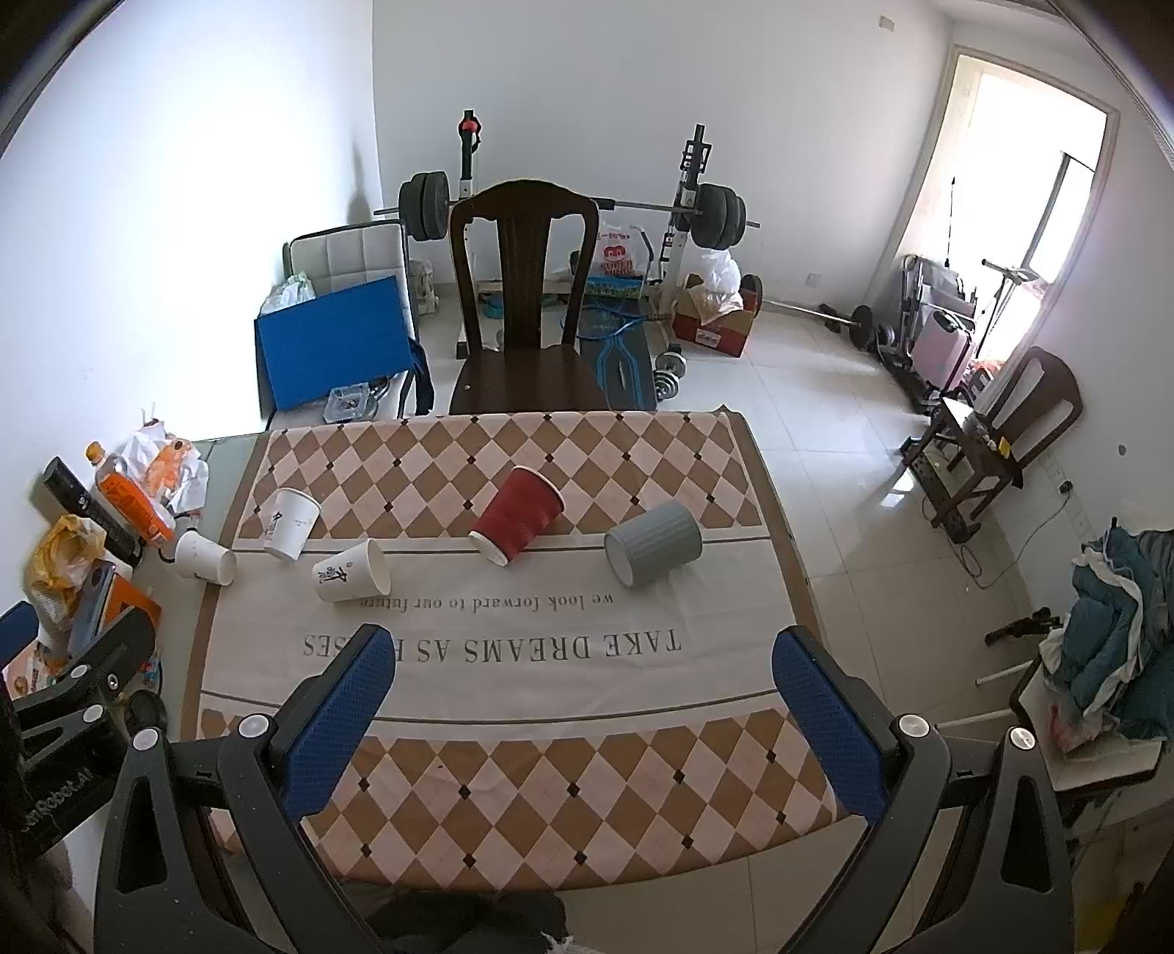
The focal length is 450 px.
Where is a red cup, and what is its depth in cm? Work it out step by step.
Location: (527, 501)
Endpoints: (488, 558), (546, 478)
Apparent span = √((546 − 488)² + (558 − 478)²) = 99 px
True span ≈ 12.1 cm
Depth = focal length × true span ÷ apparent span = 450 × 12.1 ÷ 99 = 55.0 cm
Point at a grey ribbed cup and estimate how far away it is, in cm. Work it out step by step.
Location: (658, 541)
Endpoints: (610, 565), (696, 522)
Apparent span = √((696 − 610)² + (565 − 522)²) = 96 px
True span ≈ 11.8 cm
Depth = focal length × true span ÷ apparent span = 450 × 11.8 ÷ 96 = 55.3 cm
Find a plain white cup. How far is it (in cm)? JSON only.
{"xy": [202, 558], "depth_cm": 46.3}
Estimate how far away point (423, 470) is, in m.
0.650
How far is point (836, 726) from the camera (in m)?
0.078
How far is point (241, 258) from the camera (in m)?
0.791
